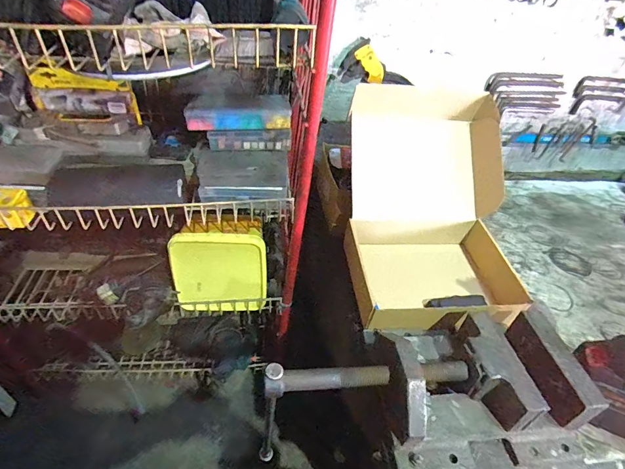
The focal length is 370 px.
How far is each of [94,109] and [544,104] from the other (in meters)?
0.990

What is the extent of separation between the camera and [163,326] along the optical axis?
1062 millimetres

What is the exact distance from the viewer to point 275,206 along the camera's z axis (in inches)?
25.65

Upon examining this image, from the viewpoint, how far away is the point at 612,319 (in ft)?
2.222

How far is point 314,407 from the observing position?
1012 millimetres

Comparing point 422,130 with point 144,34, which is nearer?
point 144,34

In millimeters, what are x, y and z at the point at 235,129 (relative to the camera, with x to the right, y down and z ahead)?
(-146, -197, 692)

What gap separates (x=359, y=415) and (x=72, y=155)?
35.95 inches

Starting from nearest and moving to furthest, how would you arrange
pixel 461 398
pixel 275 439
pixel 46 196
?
pixel 461 398
pixel 46 196
pixel 275 439

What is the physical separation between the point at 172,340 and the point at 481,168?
93.7 cm

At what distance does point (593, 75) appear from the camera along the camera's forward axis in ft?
2.809

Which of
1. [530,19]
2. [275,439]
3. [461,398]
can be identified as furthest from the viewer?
[275,439]

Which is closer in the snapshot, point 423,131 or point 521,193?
point 423,131

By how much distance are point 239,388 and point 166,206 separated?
0.664m

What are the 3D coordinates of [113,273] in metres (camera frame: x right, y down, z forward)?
(-0.453, 0.088, 0.829)

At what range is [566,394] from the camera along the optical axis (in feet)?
1.530

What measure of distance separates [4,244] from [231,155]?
611mm

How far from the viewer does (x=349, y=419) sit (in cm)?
99.6

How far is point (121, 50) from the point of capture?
1.552 feet

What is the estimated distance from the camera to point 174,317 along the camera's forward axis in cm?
106.5

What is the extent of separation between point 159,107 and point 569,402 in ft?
2.922

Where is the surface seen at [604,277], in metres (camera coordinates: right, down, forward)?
(0.600, 0.089, 0.758)

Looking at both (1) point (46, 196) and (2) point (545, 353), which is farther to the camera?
(1) point (46, 196)
